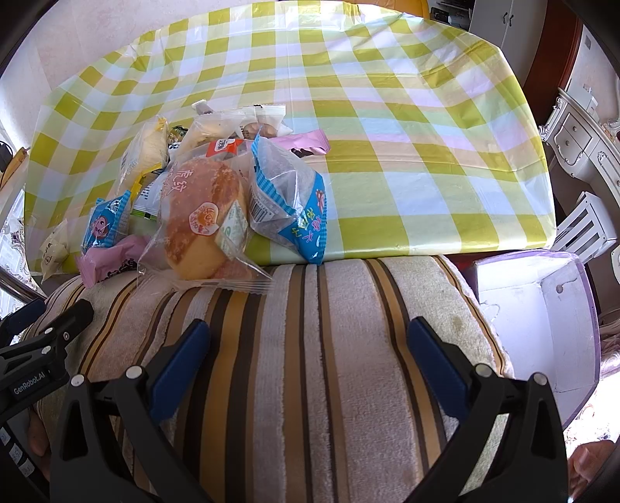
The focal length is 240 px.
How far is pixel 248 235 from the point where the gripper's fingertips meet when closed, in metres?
0.078

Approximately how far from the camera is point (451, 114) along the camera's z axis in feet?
0.955

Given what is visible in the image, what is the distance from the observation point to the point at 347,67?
35.7 centimetres

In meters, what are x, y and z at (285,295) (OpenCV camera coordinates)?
(-0.013, 0.022, 0.128)

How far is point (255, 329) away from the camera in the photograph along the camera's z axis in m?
0.109

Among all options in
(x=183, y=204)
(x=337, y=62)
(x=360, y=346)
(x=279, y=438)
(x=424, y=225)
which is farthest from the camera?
(x=337, y=62)

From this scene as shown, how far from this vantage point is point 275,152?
15.3 centimetres

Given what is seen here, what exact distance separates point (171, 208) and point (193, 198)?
0.049 ft

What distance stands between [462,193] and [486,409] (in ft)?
0.771

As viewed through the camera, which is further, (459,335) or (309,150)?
(309,150)

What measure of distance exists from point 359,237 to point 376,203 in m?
0.042

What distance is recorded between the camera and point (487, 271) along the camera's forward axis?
0.631 feet

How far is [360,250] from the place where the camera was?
0.184 meters

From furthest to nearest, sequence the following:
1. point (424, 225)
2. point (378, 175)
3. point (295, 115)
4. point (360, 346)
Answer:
point (295, 115), point (378, 175), point (424, 225), point (360, 346)

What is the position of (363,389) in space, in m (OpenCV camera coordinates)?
(0.022, 0.054, 0.083)

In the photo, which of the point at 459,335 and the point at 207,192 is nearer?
the point at 459,335

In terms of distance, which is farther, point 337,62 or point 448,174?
point 337,62

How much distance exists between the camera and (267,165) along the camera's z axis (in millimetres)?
146

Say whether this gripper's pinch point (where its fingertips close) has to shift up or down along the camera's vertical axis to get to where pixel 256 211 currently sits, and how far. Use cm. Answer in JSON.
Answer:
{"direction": "up", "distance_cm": 6.5}

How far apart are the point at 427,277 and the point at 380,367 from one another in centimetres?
8.3

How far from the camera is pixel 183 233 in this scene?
119 mm

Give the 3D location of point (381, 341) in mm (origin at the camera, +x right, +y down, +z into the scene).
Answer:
(33, 40, 102)

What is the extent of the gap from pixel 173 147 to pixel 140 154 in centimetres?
3.9

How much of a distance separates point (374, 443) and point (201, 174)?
16.7 centimetres

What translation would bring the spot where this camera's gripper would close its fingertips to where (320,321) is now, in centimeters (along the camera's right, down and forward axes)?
(0.4, -0.4, -1.7)

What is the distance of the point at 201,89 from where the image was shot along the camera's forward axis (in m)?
0.347

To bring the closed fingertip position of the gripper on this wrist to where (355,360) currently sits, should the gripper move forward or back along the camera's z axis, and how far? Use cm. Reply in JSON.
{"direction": "back", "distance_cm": 3.5}
